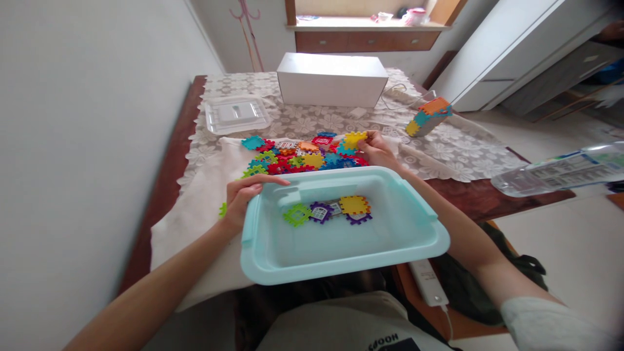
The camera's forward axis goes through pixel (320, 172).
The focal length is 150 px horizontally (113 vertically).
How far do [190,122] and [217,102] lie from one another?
14.2cm

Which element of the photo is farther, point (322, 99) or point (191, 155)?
point (322, 99)

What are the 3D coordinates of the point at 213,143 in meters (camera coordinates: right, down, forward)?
(-0.306, -0.112, 0.443)

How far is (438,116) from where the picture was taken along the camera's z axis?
1.354 feet

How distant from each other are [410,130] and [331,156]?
0.293m

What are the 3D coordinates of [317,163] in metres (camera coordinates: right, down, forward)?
(-0.007, -0.029, 0.373)

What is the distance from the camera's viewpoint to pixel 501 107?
2.154 meters

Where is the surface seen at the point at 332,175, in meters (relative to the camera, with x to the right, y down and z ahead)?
(0.023, 0.006, 0.279)

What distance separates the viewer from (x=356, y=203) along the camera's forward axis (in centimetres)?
32.7

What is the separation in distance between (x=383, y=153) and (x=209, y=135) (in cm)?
48.8

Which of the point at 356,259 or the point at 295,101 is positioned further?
the point at 295,101

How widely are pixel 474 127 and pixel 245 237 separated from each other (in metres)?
0.781

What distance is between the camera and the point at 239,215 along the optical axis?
21.3cm

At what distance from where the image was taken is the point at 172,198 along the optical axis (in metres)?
0.348

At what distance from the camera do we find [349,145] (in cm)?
34.3

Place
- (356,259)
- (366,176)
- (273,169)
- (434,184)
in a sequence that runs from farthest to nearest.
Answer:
(434,184) > (273,169) > (366,176) > (356,259)

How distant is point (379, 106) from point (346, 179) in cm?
50.3

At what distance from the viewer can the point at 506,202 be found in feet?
1.276

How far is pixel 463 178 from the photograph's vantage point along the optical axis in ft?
1.359

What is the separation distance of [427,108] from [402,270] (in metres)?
0.693

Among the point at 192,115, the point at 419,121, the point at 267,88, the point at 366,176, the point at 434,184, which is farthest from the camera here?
the point at 267,88

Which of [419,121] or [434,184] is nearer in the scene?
[434,184]

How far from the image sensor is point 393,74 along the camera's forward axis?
2.590ft
